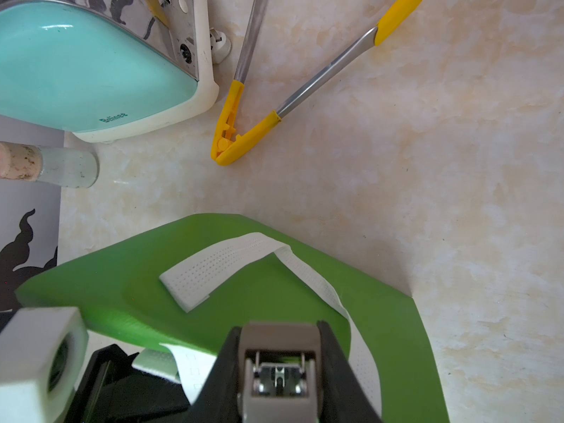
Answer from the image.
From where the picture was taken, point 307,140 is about 31cm away.
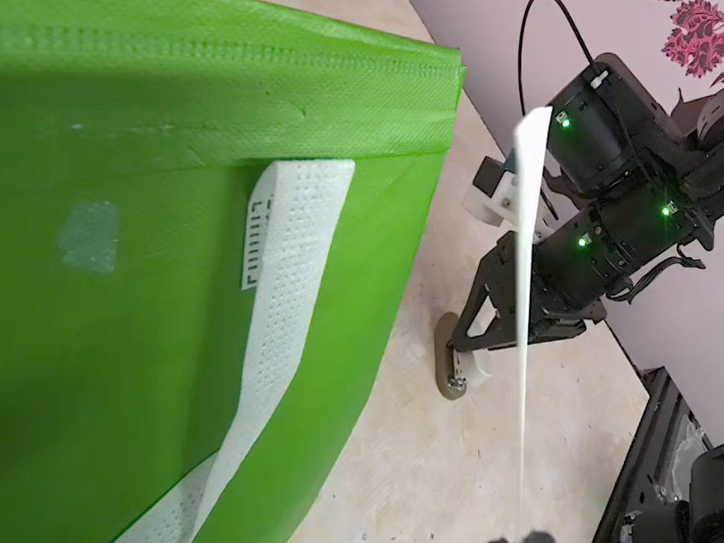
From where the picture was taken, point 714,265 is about 66cm away.
